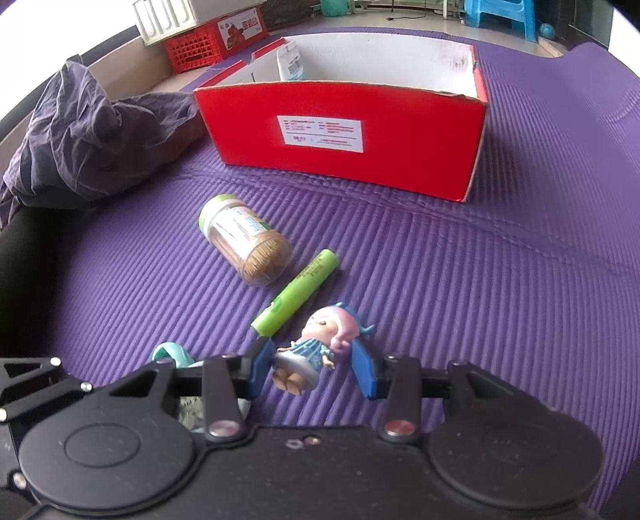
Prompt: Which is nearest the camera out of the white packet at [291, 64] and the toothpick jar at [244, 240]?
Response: the toothpick jar

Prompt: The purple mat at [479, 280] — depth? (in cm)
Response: 20.8 cm

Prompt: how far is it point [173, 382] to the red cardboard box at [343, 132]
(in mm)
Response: 233 mm

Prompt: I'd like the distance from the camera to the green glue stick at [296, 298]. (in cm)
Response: 21.0 cm

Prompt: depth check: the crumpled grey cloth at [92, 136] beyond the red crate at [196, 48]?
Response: no

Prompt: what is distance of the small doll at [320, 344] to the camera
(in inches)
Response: 5.5 in

